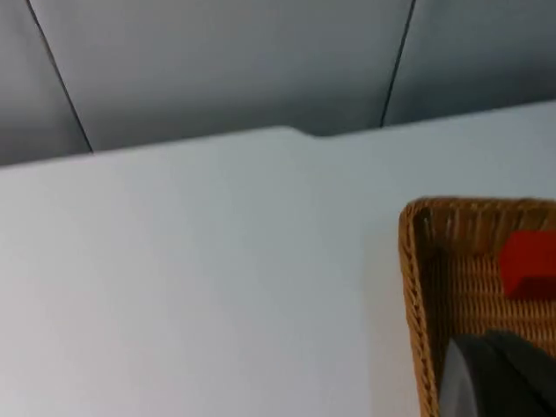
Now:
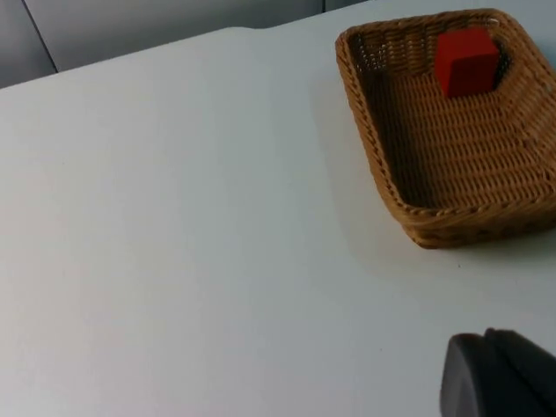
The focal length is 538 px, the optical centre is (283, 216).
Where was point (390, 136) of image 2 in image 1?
[440, 337]
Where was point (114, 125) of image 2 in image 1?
[145, 248]
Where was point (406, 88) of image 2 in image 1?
[464, 271]
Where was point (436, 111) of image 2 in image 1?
[493, 312]
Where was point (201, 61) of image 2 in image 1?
[246, 175]
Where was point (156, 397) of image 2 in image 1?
out of view
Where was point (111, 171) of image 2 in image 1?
[135, 315]
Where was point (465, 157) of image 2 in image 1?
hidden
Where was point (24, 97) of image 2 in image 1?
[50, 184]
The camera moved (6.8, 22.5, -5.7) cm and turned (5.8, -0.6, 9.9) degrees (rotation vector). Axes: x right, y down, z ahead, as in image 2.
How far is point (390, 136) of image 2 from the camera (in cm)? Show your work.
Match in image 1: (440, 337)
Lens distortion: small
With the camera's turn undone = (440, 337) rotated by (-5.8, 0.6, -9.9) degrees = (474, 365)
Shift in y = 365 - 136 = 229 px
Pixels from centre = 365 - 216 = 149 px
Depth = (focal length · move down - pixels from centre · move ahead) / shift = (538 · 22.5 - 149 · (-5.7)) / 229 = (12105 - (-849.3)) / 229 = 12954.3 / 229 = 56.6 cm
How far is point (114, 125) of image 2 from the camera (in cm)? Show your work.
Match in image 1: (145, 248)
Lens distortion: small
With the camera's turn undone = (145, 248) rotated by (-5.8, 0.6, -9.9) degrees = (162, 326)
Shift in y = 326 - 125 = 201 px
Pixels from centre = 326 - 216 = 110 px
Depth = (focal length · move down - pixels from centre · move ahead) / shift = (538 · 22.5 - 110 · (-5.7)) / 201 = (12105 - (-627)) / 201 = 12732 / 201 = 63.3 cm
